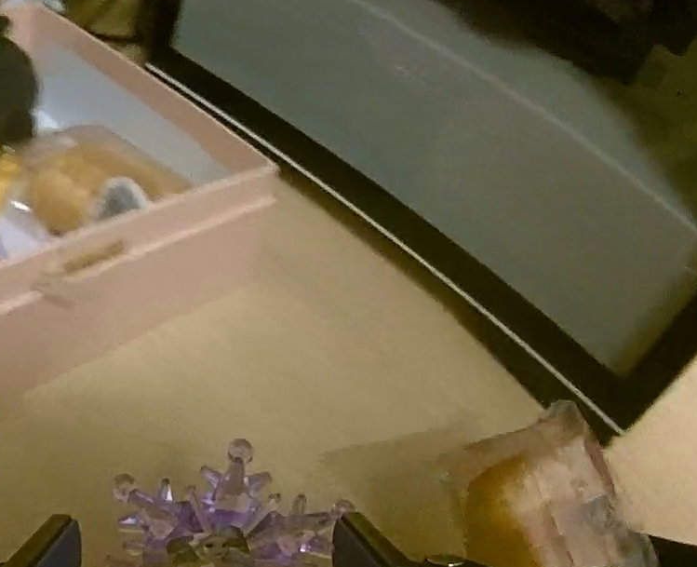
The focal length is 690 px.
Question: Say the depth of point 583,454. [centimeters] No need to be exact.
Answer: It's about 21 cm away.

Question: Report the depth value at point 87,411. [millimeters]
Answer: Approximately 245 mm.

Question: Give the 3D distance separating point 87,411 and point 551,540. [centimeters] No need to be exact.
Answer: Approximately 17 cm.

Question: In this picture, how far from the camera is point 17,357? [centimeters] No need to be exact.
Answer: The depth is 22 cm.

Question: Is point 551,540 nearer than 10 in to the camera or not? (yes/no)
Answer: yes

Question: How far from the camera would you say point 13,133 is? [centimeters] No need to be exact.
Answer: The depth is 31 cm.

